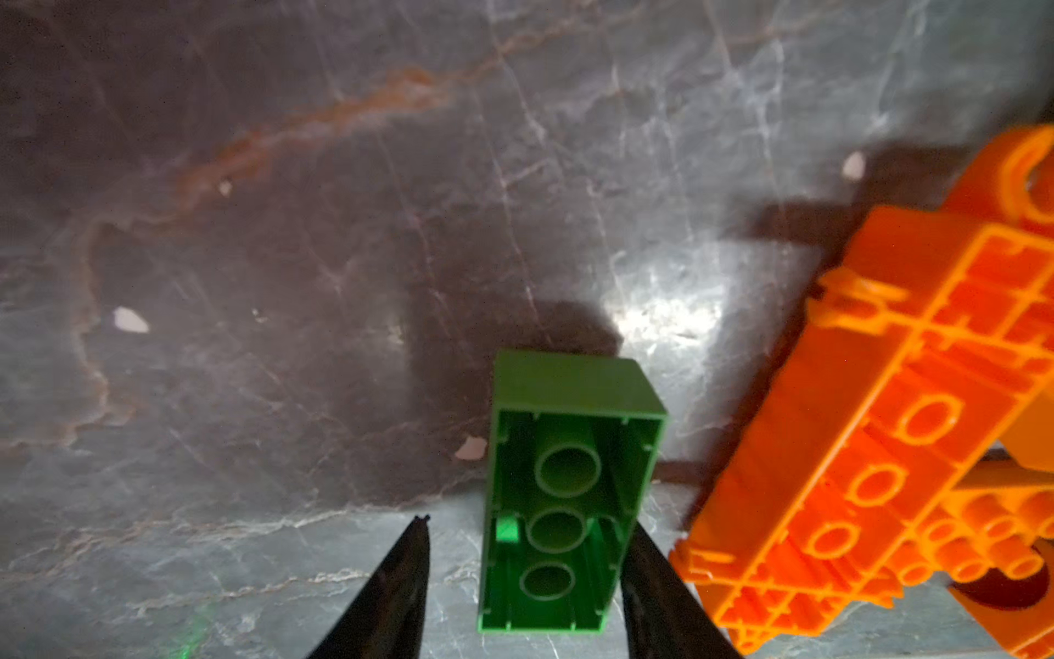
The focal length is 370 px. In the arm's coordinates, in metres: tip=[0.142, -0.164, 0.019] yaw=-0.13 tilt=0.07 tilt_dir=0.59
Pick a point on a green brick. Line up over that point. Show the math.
Green brick: at (562, 491)
Where the gripper would land: (523, 535)
Offset right in the picture ≈ 0.007 m
Offset up in the picture ≈ 0.027 m
Picture right, in the arm's axes = (cos(yaw), sin(yaw)) = (cos(-0.13), sin(-0.13)) = (0.992, -0.130)
Picture up, in the arm's axes = (-sin(yaw), cos(yaw)) = (0.130, 0.992)
Move = offset right × picture right + offset up × picture up = 0.007 × (0.992, -0.130) + 0.027 × (0.130, 0.992) = (0.010, 0.026) m
New position = tip + move = (0.142, -0.164) + (0.010, 0.026) = (0.152, -0.138) m
Distance to move = √(0.010² + 0.026²) = 0.028 m
Already lined up (within 0.02 m)? 0.028 ≥ 0.02, so no
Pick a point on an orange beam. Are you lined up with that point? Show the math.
Orange beam: at (889, 433)
Where the gripper would land: (523, 535)
Offset right in the picture ≈ 0.071 m
Offset up in the picture ≈ 0.037 m
Picture right, in the arm's axes = (cos(yaw), sin(yaw)) = (cos(-0.13), sin(-0.13)) = (0.992, -0.130)
Picture up, in the arm's axes = (-sin(yaw), cos(yaw)) = (0.130, 0.992)
Move = offset right × picture right + offset up × picture up = 0.071 × (0.992, -0.130) + 0.037 × (0.130, 0.992) = (0.075, 0.027) m
New position = tip + move = (0.142, -0.164) + (0.075, 0.027) = (0.217, -0.137) m
Distance to move = √(0.075² + 0.027²) = 0.080 m
Lined up (within 0.02 m)? 0.080 ≥ 0.02, so no
